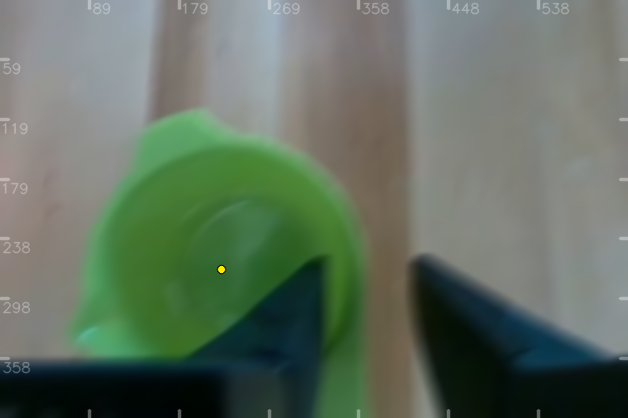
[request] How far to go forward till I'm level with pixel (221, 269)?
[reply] 13 mm.
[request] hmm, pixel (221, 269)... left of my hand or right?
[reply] Left.
